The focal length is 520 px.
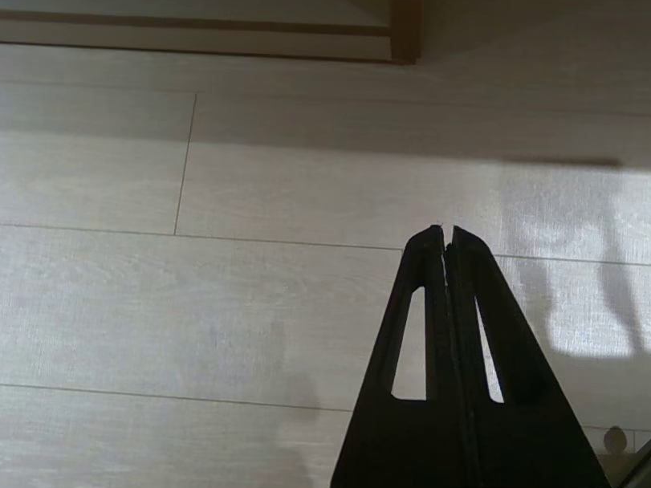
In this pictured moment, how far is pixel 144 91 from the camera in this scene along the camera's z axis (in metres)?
0.740

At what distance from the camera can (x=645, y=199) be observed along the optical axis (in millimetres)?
602

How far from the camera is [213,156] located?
2.314ft

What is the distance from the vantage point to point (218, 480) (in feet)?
2.023

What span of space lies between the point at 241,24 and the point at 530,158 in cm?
39.3

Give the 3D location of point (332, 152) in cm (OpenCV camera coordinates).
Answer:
(1.2, -11.7, 68.1)

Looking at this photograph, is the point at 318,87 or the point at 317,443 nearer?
the point at 317,443

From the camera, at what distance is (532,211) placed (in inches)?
24.51

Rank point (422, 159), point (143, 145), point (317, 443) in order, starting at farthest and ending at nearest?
1. point (143, 145)
2. point (422, 159)
3. point (317, 443)

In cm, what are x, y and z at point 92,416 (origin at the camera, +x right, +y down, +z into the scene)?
(-27.6, 20.8, 65.8)

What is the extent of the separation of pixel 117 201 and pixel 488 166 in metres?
0.475

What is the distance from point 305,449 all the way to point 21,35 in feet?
2.132

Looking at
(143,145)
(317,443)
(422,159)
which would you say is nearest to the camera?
(317,443)

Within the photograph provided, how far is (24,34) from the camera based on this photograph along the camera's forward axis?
0.754m

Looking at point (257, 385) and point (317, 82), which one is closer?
point (257, 385)

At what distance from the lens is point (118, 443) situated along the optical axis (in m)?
0.646

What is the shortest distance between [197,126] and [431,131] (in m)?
0.306

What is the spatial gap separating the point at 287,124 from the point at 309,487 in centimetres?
44.8

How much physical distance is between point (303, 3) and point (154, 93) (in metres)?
0.236

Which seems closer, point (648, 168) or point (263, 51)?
point (648, 168)

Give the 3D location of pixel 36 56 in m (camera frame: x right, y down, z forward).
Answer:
(-0.387, -0.253, 0.775)

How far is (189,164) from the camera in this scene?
0.707m

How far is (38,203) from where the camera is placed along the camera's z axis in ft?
2.386
